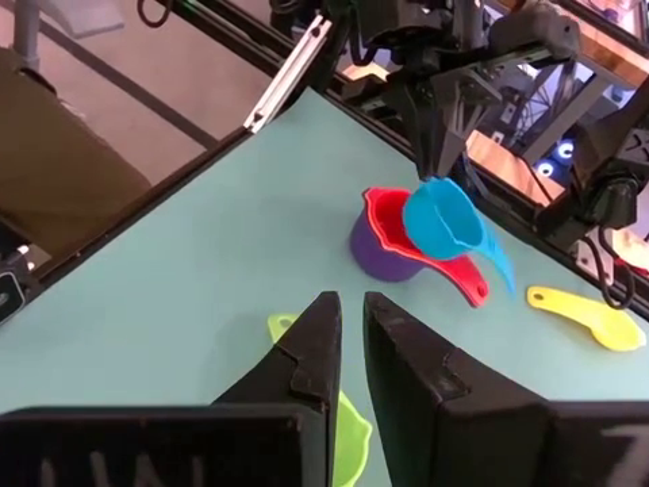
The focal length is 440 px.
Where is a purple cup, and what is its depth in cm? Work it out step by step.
Pixel: (372, 253)
Endpoints: (352, 231), (406, 280)
Size in the image = sqrt((406 - 352)**2 + (280 - 231)**2) = 73 px
True size ~ 7.2 cm
Depth = focal length * true size / size in the image = 440 * 7.2 / 73 = 43.4 cm
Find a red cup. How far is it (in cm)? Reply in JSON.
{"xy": [392, 219], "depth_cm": 41.0}
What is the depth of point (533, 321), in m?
0.483
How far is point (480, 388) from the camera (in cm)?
6.2
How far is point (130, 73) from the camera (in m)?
1.679
